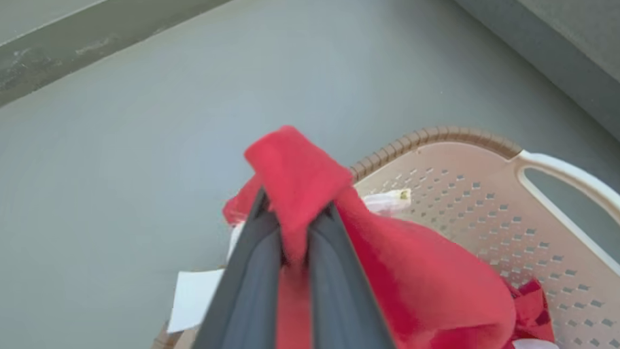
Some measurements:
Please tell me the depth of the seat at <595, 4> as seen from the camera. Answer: 29.1 centimetres.
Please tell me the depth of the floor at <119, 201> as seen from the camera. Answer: 34.6 centimetres.
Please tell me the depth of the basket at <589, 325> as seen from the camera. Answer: 25.6 centimetres.
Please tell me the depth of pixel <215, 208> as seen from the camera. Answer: 35.2 centimetres.
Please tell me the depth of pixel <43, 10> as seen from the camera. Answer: 34.4 centimetres.
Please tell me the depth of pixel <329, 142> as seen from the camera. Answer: 39.2 centimetres.
